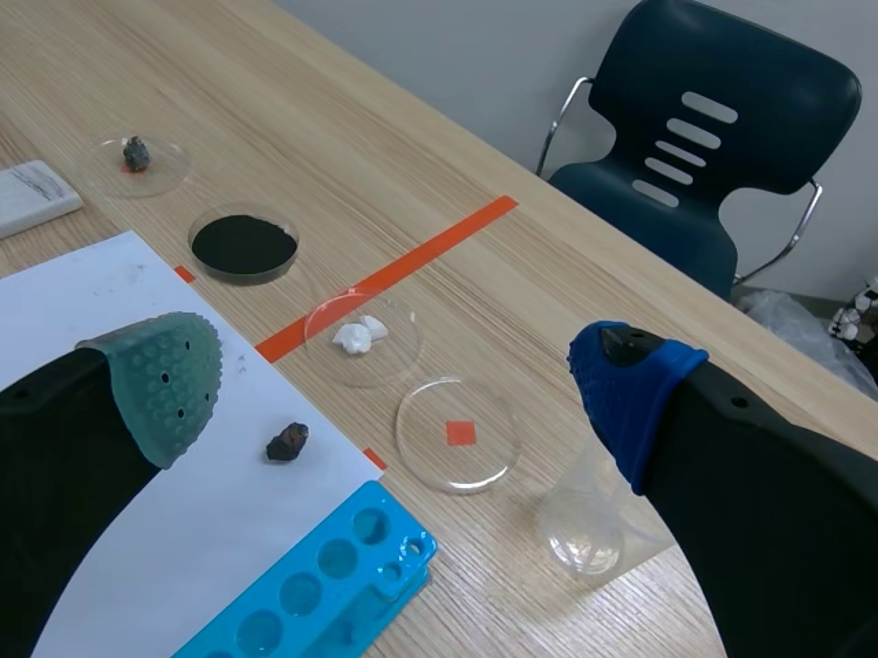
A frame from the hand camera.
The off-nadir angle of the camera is 40°.
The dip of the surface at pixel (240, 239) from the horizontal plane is 3°.
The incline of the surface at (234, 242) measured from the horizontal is 3°.
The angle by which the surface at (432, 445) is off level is 0°.
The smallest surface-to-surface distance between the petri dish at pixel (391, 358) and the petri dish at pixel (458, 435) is 0.014 m.
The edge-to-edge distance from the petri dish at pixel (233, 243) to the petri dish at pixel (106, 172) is 0.048 m.
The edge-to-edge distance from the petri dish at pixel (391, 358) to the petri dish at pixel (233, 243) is 0.043 m.
